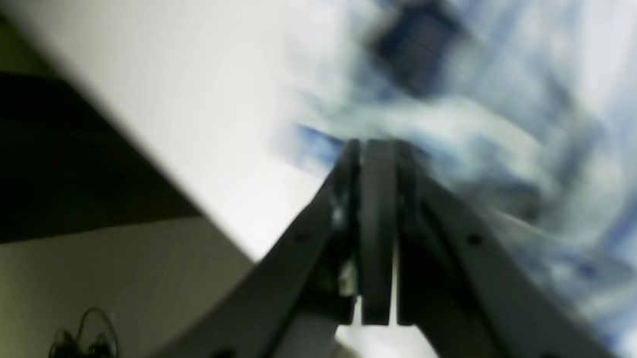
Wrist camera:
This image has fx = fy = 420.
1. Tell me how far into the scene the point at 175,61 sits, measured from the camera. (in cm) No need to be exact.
Estimated at 32 centimetres.
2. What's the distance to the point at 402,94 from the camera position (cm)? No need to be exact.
About 21 centimetres from the camera.
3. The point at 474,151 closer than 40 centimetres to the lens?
yes
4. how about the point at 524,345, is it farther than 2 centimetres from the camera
yes
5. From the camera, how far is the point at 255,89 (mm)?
The depth is 274 millimetres.
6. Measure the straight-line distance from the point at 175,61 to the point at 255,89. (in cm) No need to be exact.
About 8 centimetres, straight-line.
